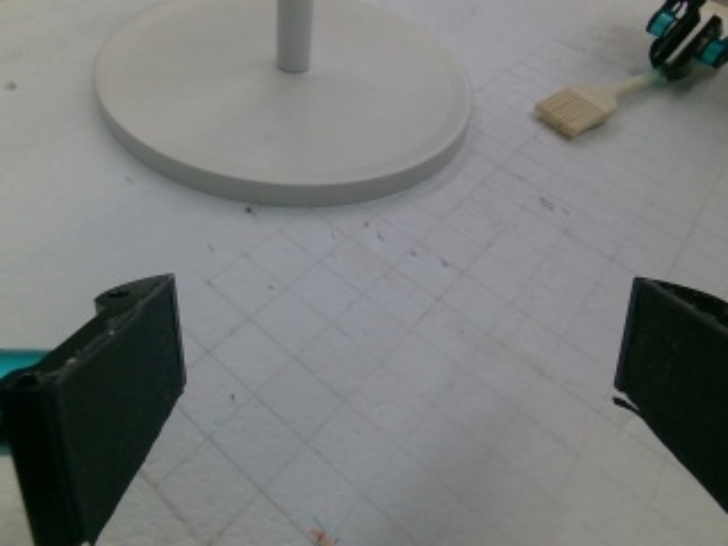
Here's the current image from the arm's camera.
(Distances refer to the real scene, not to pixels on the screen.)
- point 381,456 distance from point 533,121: 8.9 inches.
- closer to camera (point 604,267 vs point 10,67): Point 604,267.
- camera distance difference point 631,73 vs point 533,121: 2.4 inches.
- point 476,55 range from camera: 13.4 inches.
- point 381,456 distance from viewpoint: 6.2 inches.
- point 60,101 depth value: 9.8 inches.
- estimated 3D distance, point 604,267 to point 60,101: 11.0 inches.
